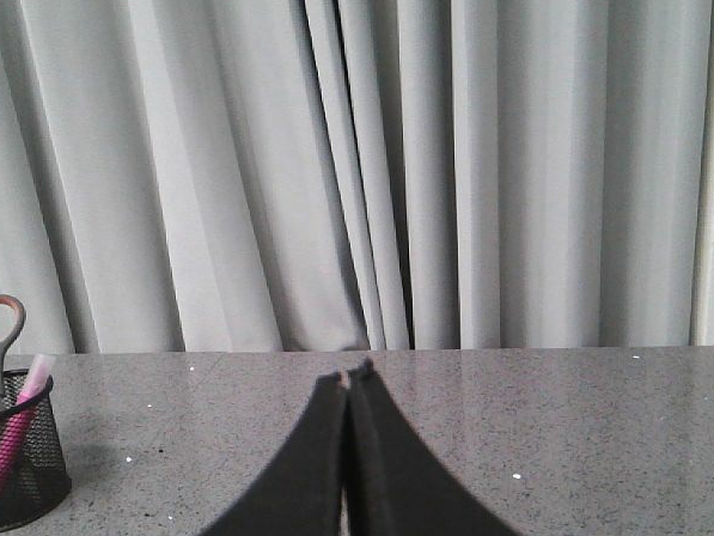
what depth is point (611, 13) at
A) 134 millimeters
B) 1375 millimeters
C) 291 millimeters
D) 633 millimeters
D
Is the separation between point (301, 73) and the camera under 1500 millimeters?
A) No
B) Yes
B
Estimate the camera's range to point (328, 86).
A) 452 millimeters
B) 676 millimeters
B
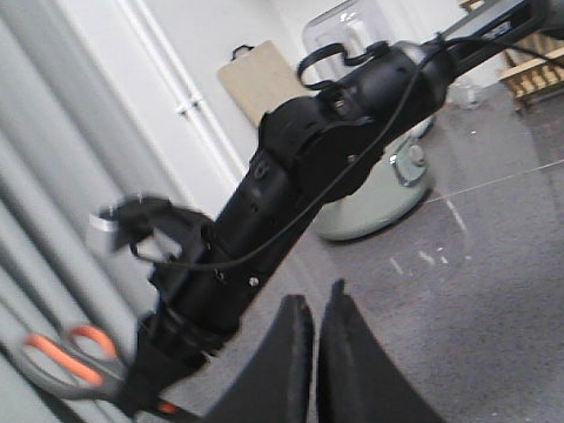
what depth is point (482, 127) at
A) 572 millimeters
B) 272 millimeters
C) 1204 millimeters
C
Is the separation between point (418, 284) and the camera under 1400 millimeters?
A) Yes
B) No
A
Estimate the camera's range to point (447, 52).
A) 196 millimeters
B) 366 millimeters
B
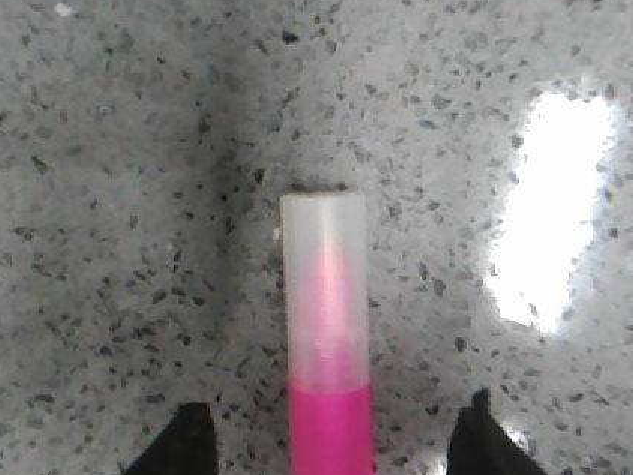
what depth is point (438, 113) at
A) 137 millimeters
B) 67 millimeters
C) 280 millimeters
A
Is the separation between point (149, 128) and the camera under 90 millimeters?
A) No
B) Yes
A
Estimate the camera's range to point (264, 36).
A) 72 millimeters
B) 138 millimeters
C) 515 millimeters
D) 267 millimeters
B
